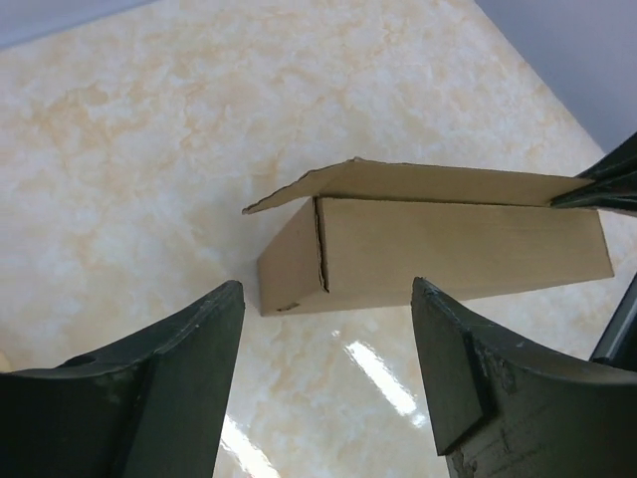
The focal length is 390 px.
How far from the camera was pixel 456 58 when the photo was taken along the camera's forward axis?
0.620m

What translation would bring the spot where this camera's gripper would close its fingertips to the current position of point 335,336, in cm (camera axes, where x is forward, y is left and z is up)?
(26.2, -1.2, -8.3)

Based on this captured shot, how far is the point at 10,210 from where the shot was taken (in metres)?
0.344

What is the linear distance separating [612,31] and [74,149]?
792 mm

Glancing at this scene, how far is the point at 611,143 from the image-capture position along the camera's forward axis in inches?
27.99

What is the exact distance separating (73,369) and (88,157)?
38.2cm

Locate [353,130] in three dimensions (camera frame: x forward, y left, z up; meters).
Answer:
(0.503, -0.039, 0.141)

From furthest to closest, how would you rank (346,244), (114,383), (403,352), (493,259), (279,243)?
(403,352) → (279,243) → (493,259) → (346,244) → (114,383)

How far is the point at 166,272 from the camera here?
373 mm

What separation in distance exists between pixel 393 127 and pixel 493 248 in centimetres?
29.8

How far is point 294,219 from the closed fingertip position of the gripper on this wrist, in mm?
135

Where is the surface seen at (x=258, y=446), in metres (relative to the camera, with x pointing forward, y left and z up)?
(0.354, 0.060, -0.190)

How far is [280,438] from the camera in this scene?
362 mm

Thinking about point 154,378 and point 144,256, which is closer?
point 154,378

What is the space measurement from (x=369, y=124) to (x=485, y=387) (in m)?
0.474

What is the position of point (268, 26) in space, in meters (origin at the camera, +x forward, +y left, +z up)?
(0.508, 0.073, 0.281)

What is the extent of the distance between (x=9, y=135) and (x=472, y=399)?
450 mm

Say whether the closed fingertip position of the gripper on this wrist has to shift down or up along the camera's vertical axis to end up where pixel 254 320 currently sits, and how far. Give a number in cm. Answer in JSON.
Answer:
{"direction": "down", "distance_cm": 6.1}

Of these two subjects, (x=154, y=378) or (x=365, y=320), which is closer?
(x=154, y=378)

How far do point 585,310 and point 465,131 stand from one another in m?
0.307

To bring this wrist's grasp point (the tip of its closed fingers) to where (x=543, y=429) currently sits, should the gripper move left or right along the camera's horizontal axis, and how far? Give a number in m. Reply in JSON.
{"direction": "right", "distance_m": 0.033}

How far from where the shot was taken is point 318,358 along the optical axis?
0.397m

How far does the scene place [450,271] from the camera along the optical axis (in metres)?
0.260

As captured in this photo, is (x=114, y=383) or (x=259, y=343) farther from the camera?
(x=259, y=343)

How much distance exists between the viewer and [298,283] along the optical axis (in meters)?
0.274

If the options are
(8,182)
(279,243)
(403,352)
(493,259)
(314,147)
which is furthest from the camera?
(314,147)

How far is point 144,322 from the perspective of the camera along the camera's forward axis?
354mm
